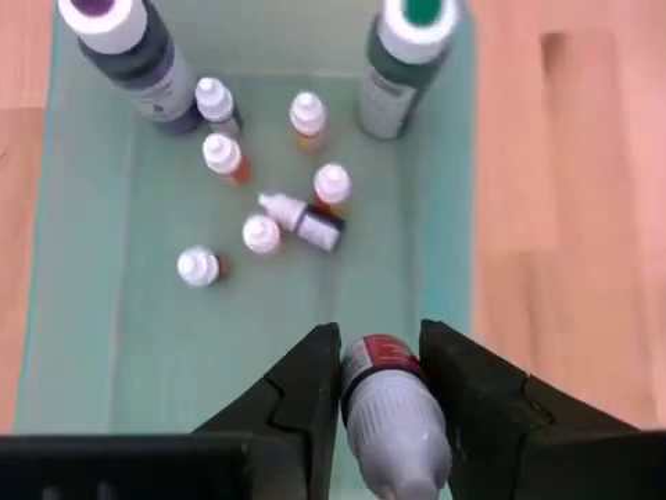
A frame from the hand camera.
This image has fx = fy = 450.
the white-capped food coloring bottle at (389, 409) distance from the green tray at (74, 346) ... 9.0 in
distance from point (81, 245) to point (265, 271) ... 4.2 in
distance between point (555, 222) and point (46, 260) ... 11.6 in
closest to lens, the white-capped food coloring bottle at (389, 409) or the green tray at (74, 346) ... the white-capped food coloring bottle
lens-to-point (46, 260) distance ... 9.9 in
